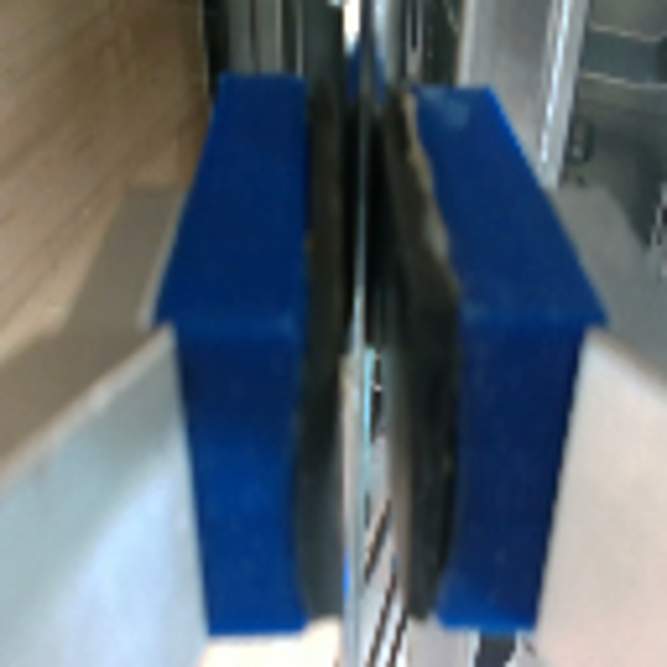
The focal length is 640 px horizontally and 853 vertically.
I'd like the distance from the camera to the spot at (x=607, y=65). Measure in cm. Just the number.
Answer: 37.1
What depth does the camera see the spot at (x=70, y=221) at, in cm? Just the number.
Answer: 16.0
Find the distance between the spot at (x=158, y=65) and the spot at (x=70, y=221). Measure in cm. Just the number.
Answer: 4.6
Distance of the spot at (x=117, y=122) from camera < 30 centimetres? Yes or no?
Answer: yes
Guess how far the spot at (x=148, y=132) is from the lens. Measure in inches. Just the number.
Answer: 7.2
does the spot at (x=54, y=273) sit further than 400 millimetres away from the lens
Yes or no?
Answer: no
